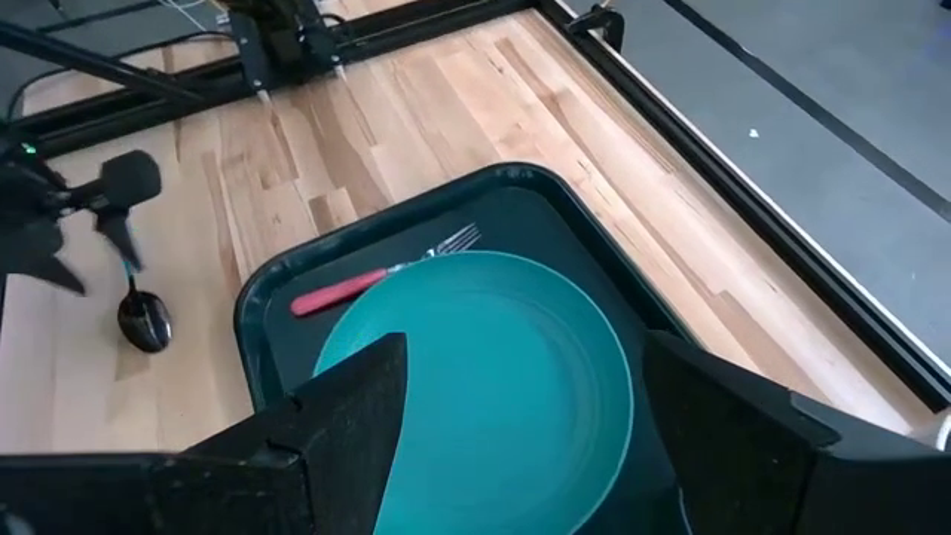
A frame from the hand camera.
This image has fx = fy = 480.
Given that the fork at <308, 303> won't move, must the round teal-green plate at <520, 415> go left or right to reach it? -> left
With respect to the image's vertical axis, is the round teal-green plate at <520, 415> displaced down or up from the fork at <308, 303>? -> down
